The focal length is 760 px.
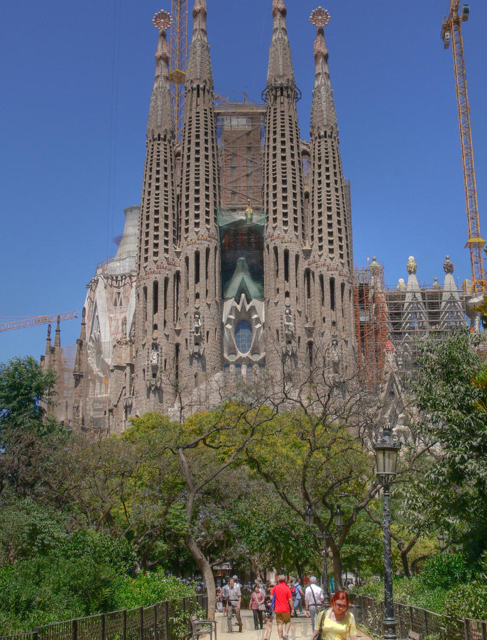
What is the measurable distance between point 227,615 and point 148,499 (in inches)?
230

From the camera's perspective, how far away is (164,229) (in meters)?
61.8

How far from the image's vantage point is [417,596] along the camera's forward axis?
49.7ft

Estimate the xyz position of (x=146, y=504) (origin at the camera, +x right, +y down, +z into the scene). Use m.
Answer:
(-2.82, 5.37, 22.38)

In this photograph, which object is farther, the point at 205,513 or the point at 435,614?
the point at 205,513

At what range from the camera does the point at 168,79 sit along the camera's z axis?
224 feet

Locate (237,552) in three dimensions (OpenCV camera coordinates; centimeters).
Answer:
(-22, 868, 2868)

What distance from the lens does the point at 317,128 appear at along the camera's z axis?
64236 millimetres

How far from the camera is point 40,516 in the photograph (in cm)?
2097

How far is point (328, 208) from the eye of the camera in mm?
61935

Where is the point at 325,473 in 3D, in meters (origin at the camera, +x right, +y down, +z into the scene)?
(2.50, 4.67, 23.41)

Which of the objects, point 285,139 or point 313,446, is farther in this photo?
point 285,139

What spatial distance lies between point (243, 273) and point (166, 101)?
56.2 ft

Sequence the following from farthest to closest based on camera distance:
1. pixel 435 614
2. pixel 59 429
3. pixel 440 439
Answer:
1. pixel 59 429
2. pixel 440 439
3. pixel 435 614

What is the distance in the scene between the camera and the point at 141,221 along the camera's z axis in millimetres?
62701

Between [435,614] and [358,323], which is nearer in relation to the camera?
[435,614]

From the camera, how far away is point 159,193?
205 ft

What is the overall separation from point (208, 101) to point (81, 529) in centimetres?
5036

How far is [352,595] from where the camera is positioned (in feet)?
68.1

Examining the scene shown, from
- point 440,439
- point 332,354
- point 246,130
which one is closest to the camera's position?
point 440,439

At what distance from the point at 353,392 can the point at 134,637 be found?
557 inches

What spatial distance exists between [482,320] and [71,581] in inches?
329

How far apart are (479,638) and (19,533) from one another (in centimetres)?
1406
